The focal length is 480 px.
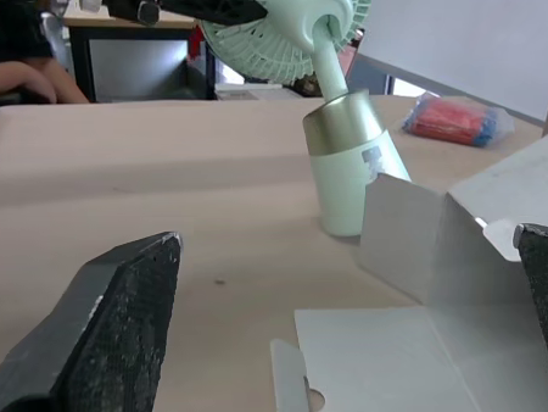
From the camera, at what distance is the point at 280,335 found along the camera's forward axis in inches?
11.27

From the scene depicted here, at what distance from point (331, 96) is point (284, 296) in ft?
0.507

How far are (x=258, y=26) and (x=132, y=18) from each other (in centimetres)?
8.8

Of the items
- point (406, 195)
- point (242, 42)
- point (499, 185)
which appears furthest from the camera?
point (242, 42)

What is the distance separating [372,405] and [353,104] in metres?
0.210

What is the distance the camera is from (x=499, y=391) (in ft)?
0.808

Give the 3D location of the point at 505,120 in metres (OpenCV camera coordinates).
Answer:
(0.323, -0.120, 0.641)

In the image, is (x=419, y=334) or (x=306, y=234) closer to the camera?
(x=419, y=334)

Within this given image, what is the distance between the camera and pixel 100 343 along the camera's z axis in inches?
2.60

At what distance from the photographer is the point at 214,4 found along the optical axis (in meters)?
0.316

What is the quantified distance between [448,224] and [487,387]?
0.094 meters

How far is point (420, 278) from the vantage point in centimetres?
31.3

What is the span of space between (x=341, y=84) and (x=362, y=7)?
64mm

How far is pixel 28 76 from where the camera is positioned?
1.042 m

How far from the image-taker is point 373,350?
0.275m

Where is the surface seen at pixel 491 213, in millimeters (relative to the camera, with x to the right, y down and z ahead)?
(112, 4, 238)

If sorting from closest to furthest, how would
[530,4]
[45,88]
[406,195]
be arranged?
[406,195] < [530,4] < [45,88]

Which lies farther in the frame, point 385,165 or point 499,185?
point 385,165

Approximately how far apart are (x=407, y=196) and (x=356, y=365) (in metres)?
0.109

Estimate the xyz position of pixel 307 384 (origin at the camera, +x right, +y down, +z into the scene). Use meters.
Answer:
(0.018, 0.094, 0.251)

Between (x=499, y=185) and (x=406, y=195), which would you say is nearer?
(x=499, y=185)

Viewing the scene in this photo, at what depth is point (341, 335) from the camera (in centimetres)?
28.6

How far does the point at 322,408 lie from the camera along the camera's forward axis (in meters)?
0.238
